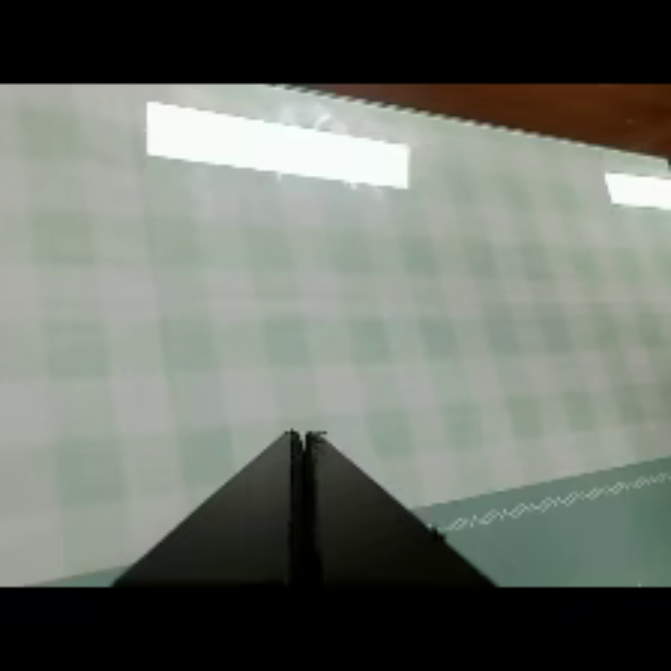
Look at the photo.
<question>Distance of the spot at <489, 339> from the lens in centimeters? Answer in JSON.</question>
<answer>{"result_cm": 66.2}</answer>
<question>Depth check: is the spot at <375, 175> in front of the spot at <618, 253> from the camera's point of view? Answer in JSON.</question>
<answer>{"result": true}</answer>
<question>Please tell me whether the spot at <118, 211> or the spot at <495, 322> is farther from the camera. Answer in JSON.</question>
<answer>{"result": "spot at <495, 322>"}</answer>
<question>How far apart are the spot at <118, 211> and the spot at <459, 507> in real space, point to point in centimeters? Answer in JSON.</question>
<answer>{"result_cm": 35.1}</answer>
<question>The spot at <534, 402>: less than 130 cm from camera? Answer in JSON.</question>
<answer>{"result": true}</answer>
